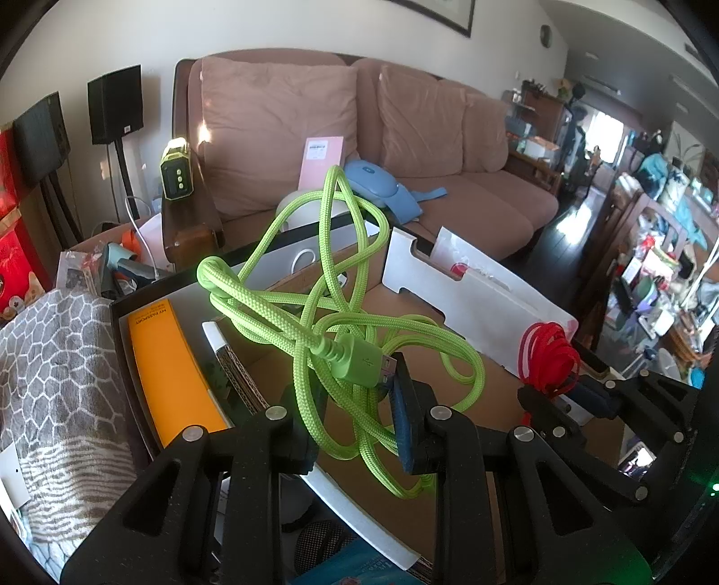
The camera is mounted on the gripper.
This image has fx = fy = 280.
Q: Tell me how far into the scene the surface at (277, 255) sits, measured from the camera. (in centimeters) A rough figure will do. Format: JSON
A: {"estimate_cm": 25}
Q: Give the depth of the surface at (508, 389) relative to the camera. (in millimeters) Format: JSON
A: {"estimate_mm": 196}
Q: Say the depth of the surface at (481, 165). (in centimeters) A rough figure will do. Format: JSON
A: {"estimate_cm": 138}
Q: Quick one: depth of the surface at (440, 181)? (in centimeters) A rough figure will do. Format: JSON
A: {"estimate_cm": 112}
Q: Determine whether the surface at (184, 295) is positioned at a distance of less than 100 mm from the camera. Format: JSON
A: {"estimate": false}
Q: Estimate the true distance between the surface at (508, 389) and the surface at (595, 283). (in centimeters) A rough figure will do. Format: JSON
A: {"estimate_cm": 165}
